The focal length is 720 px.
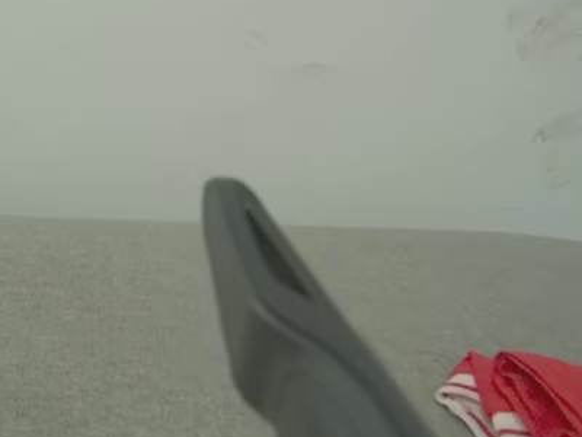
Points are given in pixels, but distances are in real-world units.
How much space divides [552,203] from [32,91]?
1.551ft

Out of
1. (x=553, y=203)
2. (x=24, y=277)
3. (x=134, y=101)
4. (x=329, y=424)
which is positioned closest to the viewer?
(x=329, y=424)

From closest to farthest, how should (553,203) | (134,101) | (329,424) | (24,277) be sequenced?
1. (329,424)
2. (24,277)
3. (134,101)
4. (553,203)

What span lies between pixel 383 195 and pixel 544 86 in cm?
15.6

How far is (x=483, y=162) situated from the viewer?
2.302 feet

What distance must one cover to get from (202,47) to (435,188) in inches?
9.70

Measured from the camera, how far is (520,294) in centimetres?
47.4

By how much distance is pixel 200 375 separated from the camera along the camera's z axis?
34.4 centimetres

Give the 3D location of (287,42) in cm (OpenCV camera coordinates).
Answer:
(-0.3, -14.9, 62.3)

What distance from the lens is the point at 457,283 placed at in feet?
1.55

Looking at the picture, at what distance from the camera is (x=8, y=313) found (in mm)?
358

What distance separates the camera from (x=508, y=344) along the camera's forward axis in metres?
0.42

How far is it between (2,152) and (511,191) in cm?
45.8

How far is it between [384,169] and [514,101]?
0.12 m

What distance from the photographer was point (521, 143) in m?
0.70

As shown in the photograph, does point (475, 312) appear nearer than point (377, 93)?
Yes

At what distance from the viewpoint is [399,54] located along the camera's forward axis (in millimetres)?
645

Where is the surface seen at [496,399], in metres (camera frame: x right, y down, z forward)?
(0.083, 0.076, 0.352)

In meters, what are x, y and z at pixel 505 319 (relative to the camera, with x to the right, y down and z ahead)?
(0.109, 0.052, 0.440)

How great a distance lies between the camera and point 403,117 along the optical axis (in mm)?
671

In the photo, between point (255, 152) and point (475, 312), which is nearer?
point (475, 312)

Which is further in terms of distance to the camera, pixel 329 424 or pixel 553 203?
pixel 553 203

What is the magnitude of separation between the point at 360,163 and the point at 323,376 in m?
0.61
